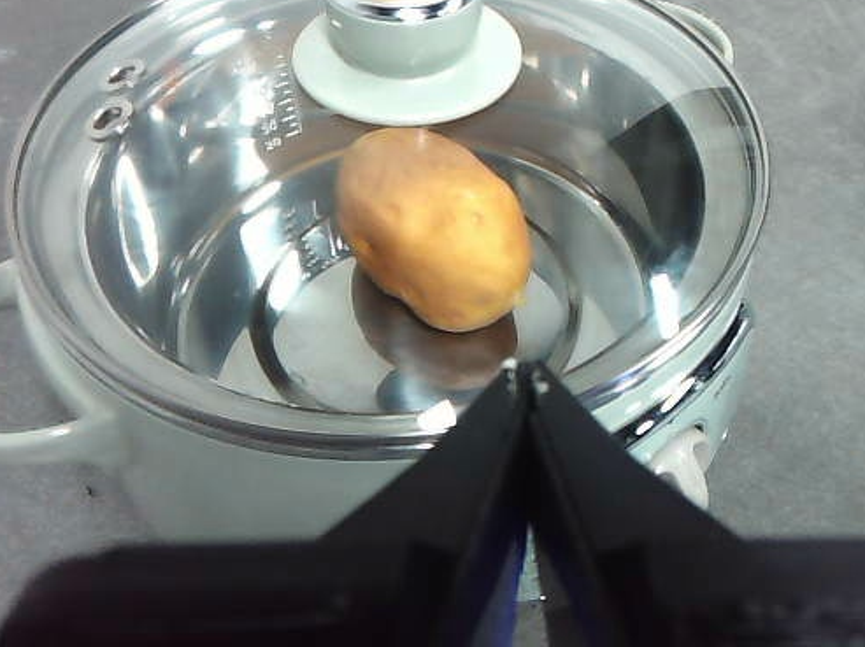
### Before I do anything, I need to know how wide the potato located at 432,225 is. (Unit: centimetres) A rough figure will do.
About 9cm.

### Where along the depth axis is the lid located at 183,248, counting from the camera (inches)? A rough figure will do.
The lid located at 183,248 sits about 12in away.

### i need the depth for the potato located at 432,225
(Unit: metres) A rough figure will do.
Close to 0.29m.

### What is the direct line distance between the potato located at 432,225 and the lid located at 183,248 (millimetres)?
96mm or so.

